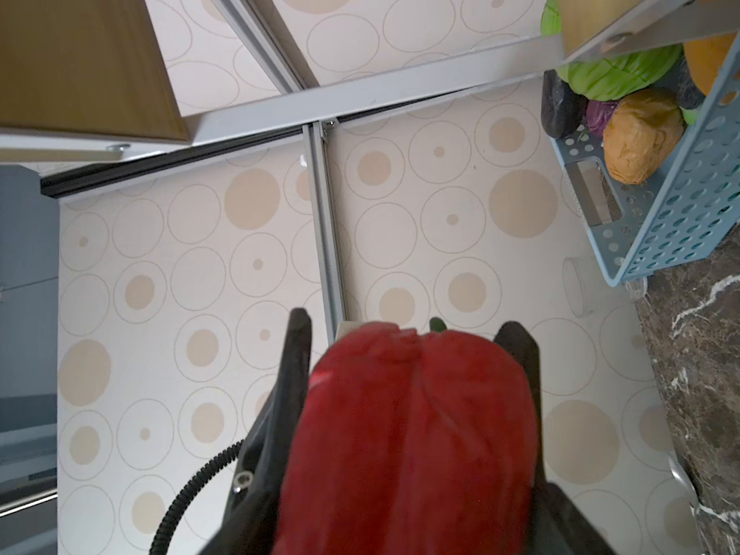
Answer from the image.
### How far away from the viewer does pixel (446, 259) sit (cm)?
62.6 cm

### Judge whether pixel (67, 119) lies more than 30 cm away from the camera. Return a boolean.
false

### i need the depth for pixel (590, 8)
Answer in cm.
12.1 cm

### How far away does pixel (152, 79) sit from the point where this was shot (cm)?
16.5 cm

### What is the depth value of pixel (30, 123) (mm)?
115 mm

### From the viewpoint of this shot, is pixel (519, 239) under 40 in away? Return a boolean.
true

